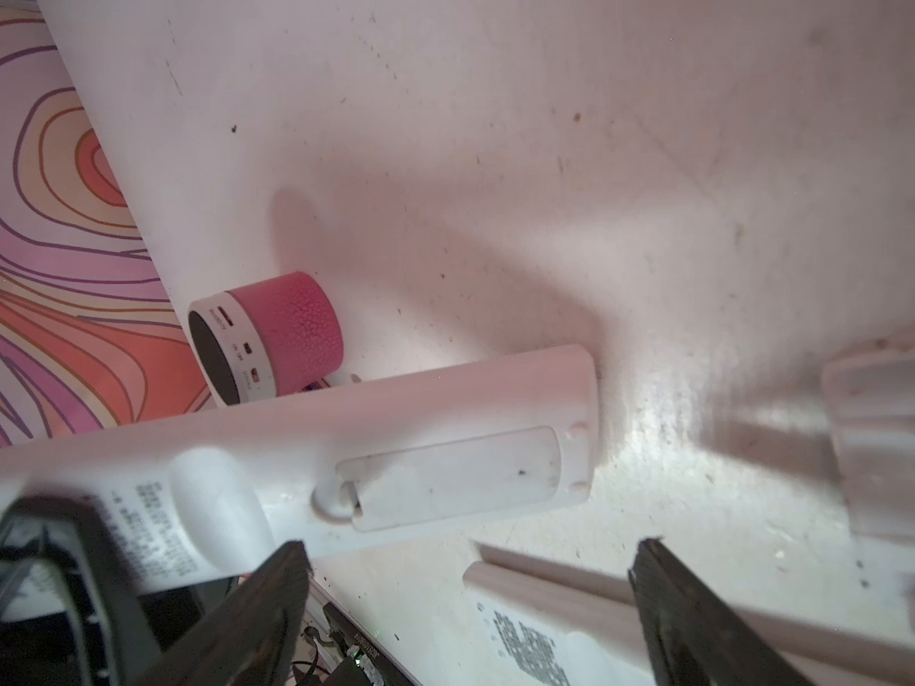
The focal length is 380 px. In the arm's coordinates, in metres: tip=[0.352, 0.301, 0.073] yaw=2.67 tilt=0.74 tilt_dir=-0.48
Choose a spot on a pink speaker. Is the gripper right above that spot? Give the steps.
Pink speaker: at (266, 330)
Spot straight below the gripper: (520, 503)
Error right in the picture ≈ -0.150 m
Error up in the picture ≈ 0.008 m
Picture right, in the arm's axes = (cos(yaw), sin(yaw)) = (cos(2.67), sin(2.67)) = (-0.891, 0.454)
Picture up, in the arm's axes = (-sin(yaw), cos(yaw)) = (-0.454, -0.891)
Move = error right × picture right + error up × picture up = -0.150 × (-0.891, 0.454) + 0.008 × (-0.454, -0.891) = (0.130, -0.075) m
Target = tip + move = (0.352, 0.301) + (0.130, -0.075) = (0.482, 0.226) m
Distance to move = √(0.130² + (-0.075)²) = 0.150 m
Lined up (within 0.02 m)? 0.150 ≥ 0.02, so no
